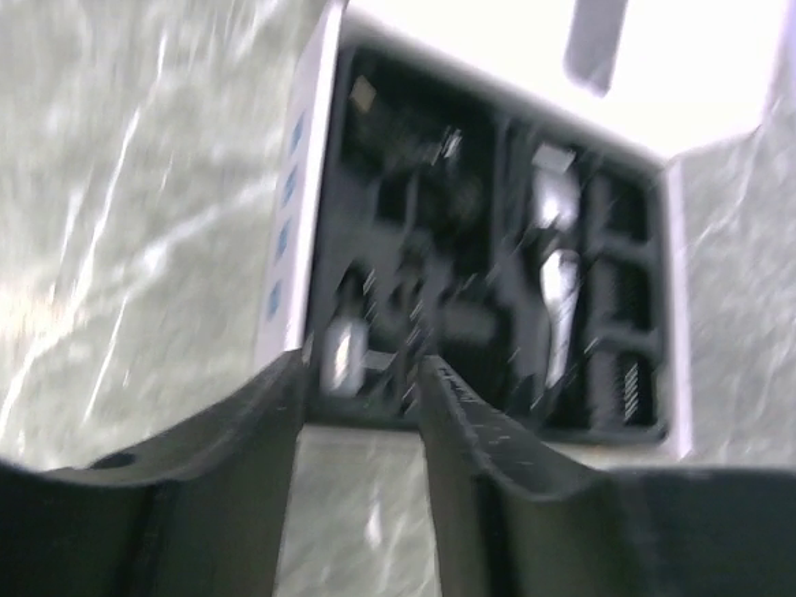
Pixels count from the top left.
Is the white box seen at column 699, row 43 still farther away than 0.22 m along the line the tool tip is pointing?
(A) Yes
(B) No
(A)
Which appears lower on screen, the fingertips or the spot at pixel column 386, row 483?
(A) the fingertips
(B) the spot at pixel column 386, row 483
(B)
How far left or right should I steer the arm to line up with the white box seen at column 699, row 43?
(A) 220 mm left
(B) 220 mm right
(B)
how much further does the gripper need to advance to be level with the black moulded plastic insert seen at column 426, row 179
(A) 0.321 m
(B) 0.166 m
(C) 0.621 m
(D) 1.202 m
(B)
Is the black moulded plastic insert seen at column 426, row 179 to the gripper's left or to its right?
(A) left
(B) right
(B)
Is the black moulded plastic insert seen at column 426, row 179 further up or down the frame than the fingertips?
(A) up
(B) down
(A)
